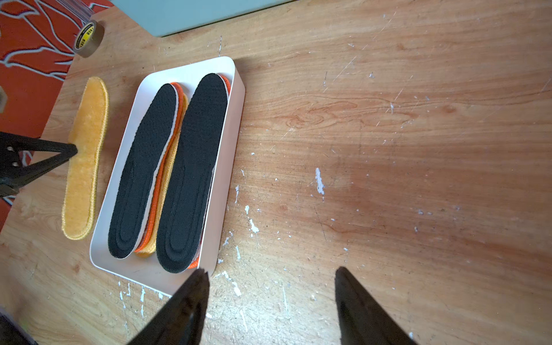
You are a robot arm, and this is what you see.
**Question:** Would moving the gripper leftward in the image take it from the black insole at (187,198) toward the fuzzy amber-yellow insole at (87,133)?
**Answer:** Yes

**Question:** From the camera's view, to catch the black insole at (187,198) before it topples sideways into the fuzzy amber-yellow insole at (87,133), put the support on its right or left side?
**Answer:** Left

